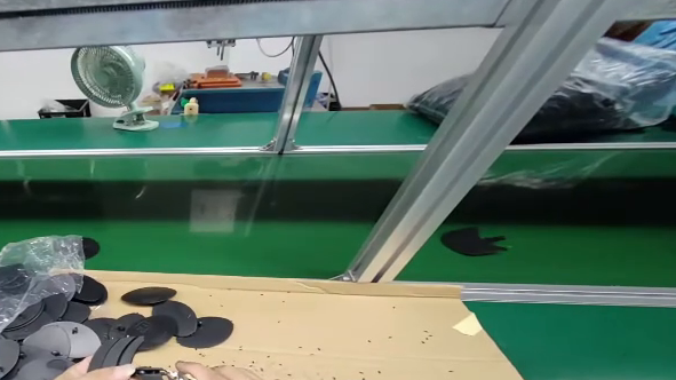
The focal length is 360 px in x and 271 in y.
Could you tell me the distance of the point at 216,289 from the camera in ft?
1.553

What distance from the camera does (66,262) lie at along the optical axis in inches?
16.04

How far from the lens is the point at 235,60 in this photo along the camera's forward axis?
90.65 inches

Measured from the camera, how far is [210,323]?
0.400m

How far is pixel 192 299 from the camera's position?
0.437 metres

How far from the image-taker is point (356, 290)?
0.526 metres

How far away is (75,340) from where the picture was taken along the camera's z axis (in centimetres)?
28.7

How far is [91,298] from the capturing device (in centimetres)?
36.9

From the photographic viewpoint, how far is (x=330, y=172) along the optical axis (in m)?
1.140
